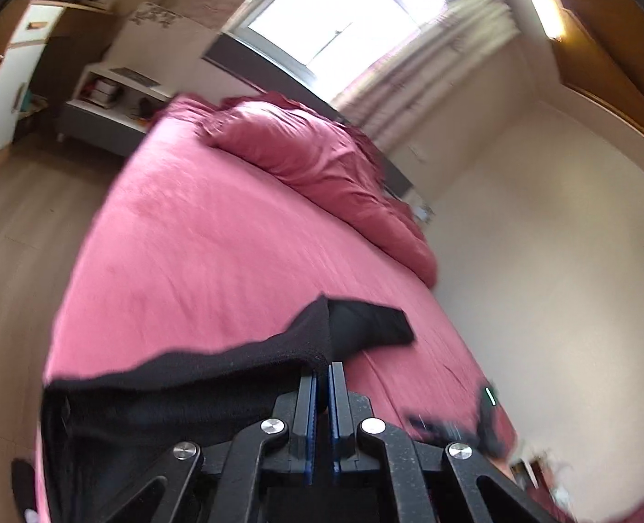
distance from camera to the spot at pixel 402,118 ... 1.9 meters
closer to camera (the bed near 218,230 vs the rumpled pink duvet near 328,170) ... the bed
the spot at pixel 488,368 camera distance ... 1.8 meters
the spot at pixel 422,300 depth ... 1.3 meters
the rumpled pink duvet near 328,170 distance from the spot at pixel 519,297 ... 1.7 meters
viewer distance to the spot at pixel 519,297 ... 1.8 meters
farther item, the spot at pixel 354,413 vs the spot at pixel 108,442 ... the spot at pixel 108,442
the spot at pixel 470,132 depth ... 2.2 meters
